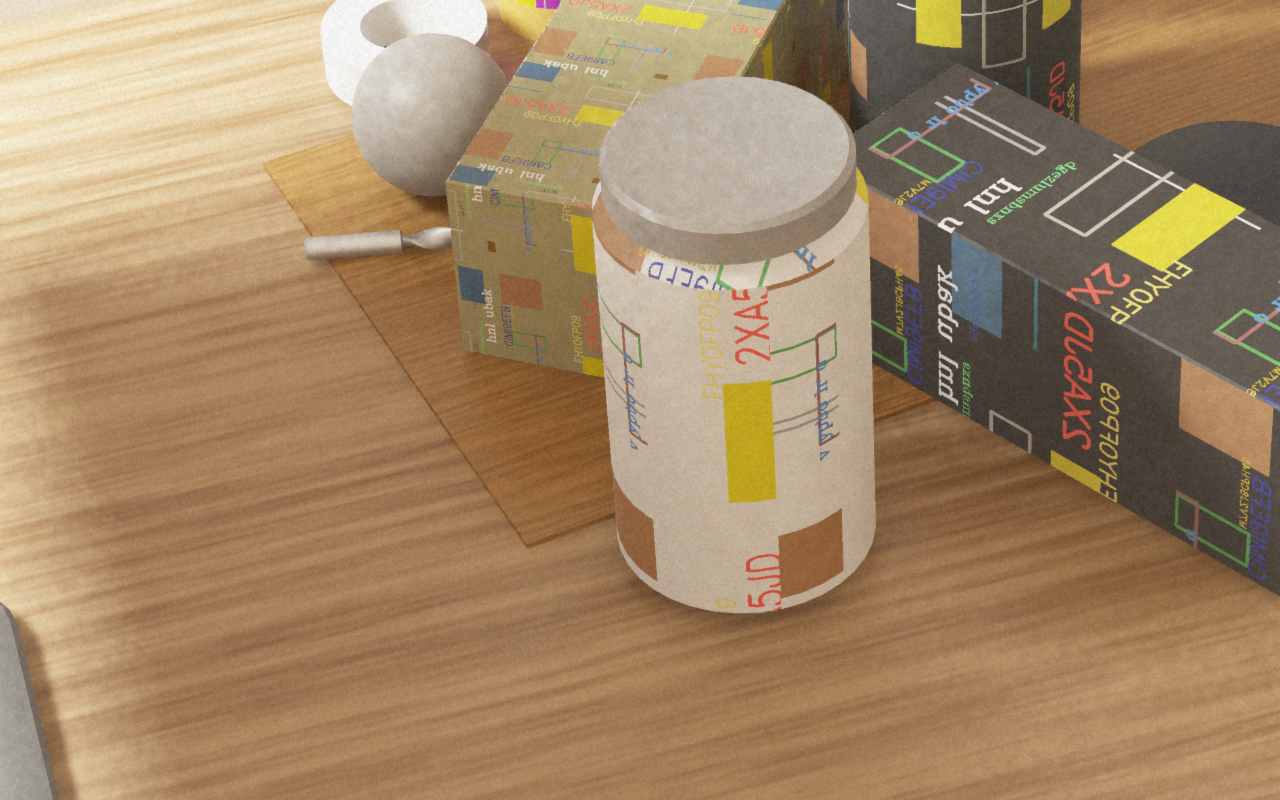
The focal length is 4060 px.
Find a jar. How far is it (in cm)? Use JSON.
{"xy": [737, 343], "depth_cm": 117.4}
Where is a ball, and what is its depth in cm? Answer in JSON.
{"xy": [423, 108], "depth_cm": 138.3}
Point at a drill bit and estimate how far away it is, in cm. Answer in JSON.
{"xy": [374, 243], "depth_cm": 139.3}
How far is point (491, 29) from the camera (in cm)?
150.1
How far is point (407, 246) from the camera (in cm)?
140.1
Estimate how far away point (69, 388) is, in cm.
135.6
